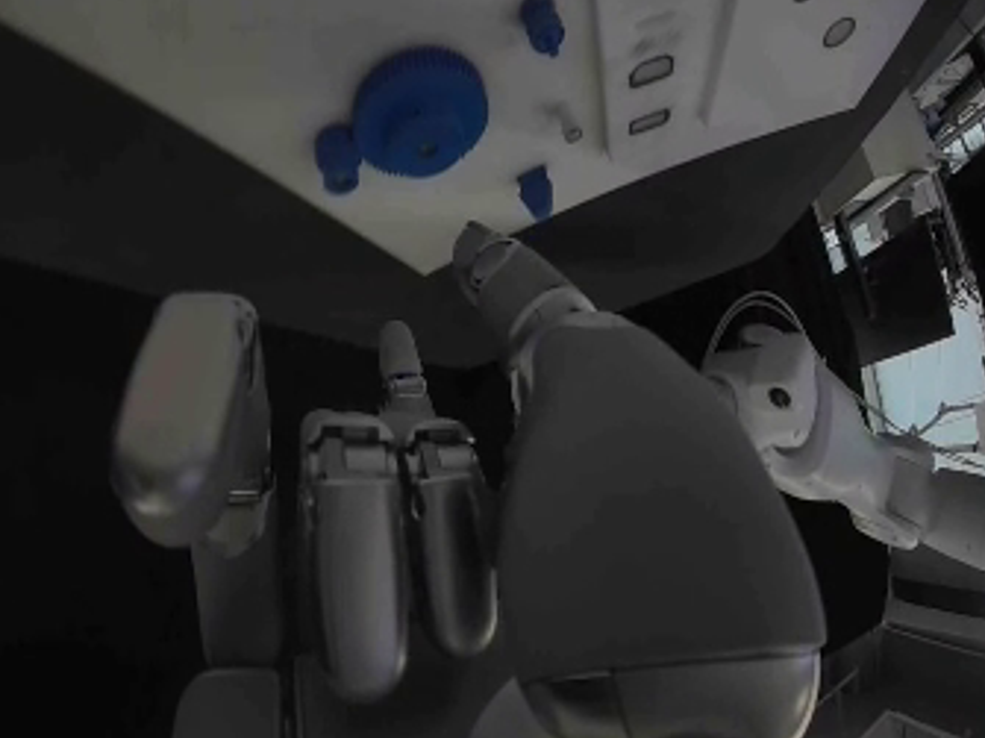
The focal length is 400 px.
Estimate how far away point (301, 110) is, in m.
0.140
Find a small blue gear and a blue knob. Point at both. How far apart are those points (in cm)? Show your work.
Small blue gear: pixel (418, 110), depth ≈ 14.6 cm
Blue knob: pixel (542, 22), depth ≈ 12.4 cm
Offset across the image ≈ 5.2 cm
Depth offset = 14.6 − 12.4 = 2.2 cm
Total distance = √(offset across the image² + depth offset²) = √(5.2² + 2.2²) = 5.6 cm
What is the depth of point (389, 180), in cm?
20.2
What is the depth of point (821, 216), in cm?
112.6
